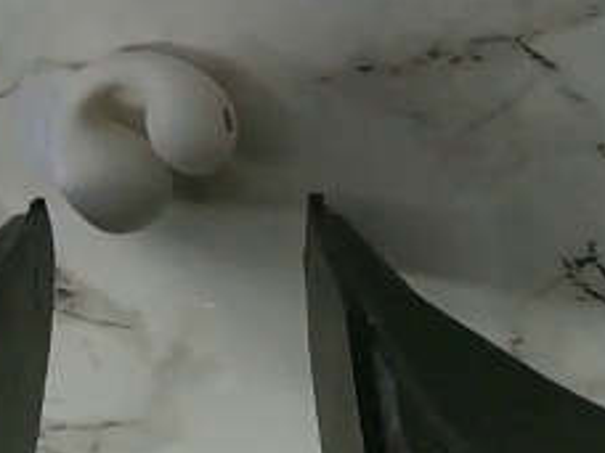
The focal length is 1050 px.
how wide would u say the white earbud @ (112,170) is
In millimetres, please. 20 mm
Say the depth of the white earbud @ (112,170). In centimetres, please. 14.7 cm
